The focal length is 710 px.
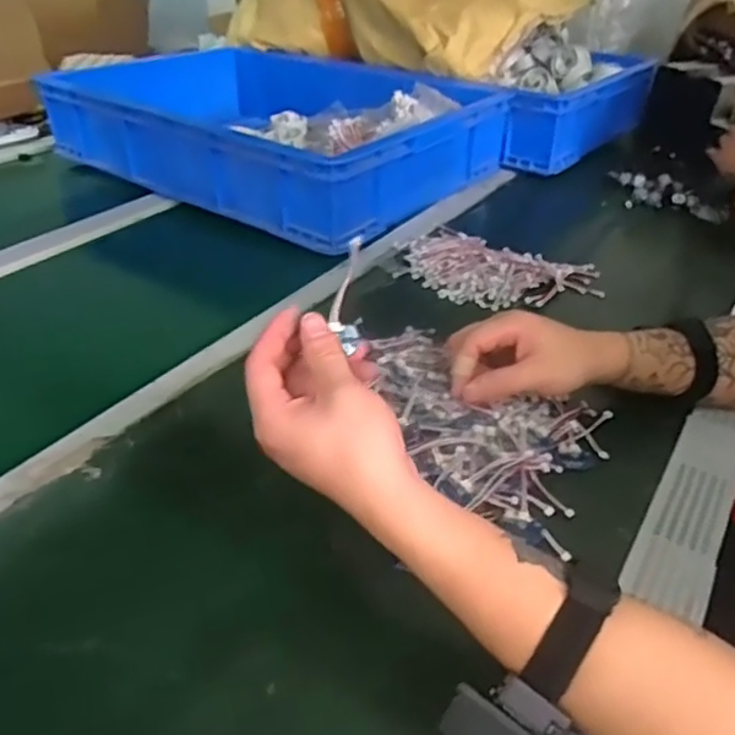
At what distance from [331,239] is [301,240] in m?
0.049

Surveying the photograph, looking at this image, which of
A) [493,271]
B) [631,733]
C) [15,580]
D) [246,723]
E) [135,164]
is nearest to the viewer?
[631,733]

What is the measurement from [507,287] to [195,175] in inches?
17.50

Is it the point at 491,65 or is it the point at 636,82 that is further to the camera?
the point at 636,82

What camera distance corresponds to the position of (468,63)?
1094mm

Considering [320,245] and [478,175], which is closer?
[320,245]

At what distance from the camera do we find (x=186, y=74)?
48.36 inches

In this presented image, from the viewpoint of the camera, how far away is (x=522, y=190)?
1075 millimetres

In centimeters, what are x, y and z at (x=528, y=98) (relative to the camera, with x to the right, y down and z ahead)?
(23.5, -39.2, 103.4)

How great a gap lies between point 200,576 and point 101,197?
81.8cm

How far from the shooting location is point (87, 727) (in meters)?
0.373

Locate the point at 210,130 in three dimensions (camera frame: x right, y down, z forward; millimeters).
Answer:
(-197, -296, 886)

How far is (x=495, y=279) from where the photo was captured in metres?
0.779

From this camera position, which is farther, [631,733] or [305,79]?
[305,79]

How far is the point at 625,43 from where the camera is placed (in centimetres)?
151.6

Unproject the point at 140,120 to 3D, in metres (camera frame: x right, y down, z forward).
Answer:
(-0.302, -0.328, 0.943)

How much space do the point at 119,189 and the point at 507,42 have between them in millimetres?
635

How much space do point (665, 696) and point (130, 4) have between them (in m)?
2.377

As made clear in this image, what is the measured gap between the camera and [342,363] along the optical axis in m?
0.414

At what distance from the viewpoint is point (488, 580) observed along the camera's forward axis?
1.181ft

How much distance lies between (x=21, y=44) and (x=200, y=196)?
1.709 meters

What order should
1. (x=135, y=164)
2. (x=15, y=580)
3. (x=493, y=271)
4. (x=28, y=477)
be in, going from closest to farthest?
1. (x=15, y=580)
2. (x=28, y=477)
3. (x=493, y=271)
4. (x=135, y=164)

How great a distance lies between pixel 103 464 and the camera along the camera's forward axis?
20.17 inches
